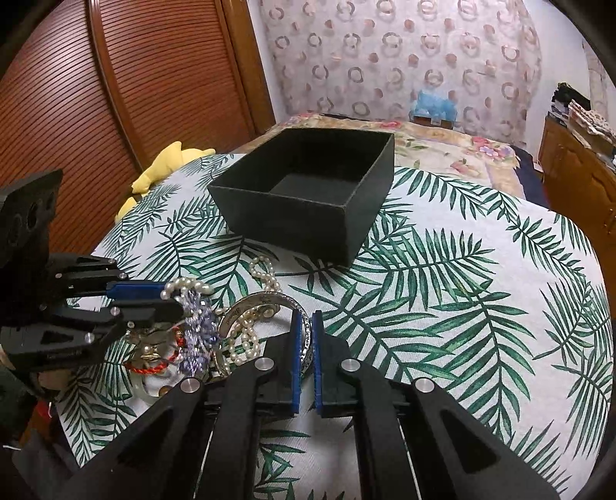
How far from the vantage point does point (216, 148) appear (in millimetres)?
1077

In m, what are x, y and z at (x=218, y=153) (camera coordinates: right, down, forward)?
(-0.464, -0.559, 1.103)

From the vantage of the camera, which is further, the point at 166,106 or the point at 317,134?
the point at 166,106

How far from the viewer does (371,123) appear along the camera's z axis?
114.9cm

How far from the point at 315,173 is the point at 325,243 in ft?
0.439

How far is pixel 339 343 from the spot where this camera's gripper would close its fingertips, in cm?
3.6

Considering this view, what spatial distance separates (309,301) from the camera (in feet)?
0.531

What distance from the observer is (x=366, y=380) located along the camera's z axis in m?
0.071

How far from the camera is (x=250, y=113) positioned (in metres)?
1.186

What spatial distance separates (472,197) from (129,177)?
43.14 inches

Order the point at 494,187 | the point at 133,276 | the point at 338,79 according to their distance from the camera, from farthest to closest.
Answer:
the point at 338,79, the point at 494,187, the point at 133,276

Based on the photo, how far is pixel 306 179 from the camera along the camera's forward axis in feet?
0.861

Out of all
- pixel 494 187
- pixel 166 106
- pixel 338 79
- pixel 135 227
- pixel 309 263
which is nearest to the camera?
pixel 309 263

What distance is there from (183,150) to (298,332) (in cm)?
77.8

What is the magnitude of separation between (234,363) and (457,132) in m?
1.409

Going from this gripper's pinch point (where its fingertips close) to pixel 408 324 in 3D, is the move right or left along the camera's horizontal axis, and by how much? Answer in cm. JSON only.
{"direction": "right", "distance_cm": 6.3}

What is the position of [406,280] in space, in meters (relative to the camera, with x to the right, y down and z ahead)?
(0.070, 0.015, 0.156)

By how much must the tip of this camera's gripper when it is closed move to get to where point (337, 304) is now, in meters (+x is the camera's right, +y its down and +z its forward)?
(0.019, -0.007, 0.027)

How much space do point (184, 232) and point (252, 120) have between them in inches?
50.19

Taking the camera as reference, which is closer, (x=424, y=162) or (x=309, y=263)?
(x=309, y=263)

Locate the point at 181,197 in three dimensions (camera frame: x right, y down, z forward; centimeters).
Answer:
(-18.8, -9.4, 31.4)

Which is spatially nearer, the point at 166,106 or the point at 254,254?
the point at 254,254

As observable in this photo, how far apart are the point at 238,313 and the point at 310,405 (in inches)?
3.00

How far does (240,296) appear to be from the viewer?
0.573ft

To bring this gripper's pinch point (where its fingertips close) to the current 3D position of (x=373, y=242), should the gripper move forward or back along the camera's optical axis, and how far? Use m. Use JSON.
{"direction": "forward", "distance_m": 0.056}

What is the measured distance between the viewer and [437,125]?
1.311 m

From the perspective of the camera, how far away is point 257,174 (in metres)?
0.233
